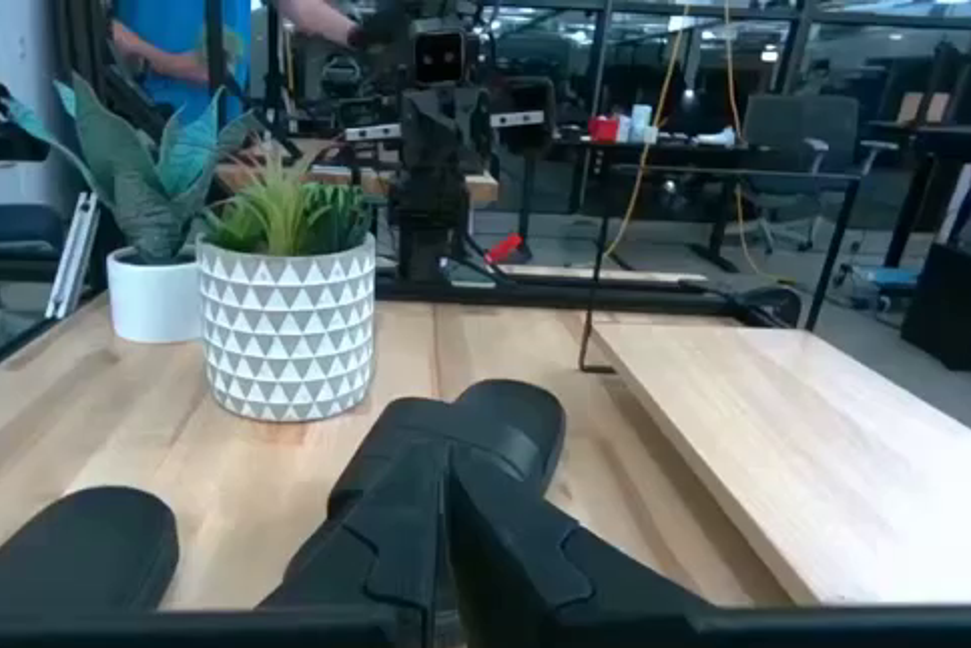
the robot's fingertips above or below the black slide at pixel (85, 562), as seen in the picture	Above.
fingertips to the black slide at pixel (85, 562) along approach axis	14.8 centimetres.
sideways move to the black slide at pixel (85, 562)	14.9 centimetres to the left.
